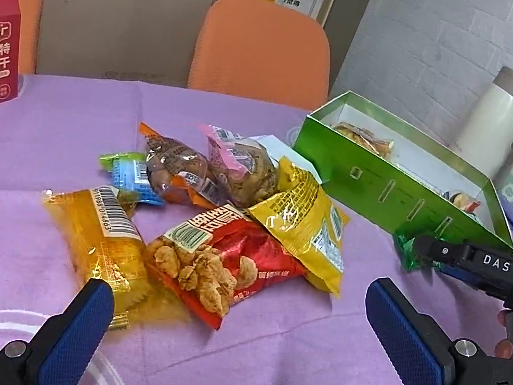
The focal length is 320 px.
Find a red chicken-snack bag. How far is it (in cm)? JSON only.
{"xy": [216, 257], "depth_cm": 17.6}
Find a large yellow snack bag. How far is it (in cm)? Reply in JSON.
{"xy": [300, 215], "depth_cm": 22.2}
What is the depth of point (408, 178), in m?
0.280
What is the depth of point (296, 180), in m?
0.253
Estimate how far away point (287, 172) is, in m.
0.268
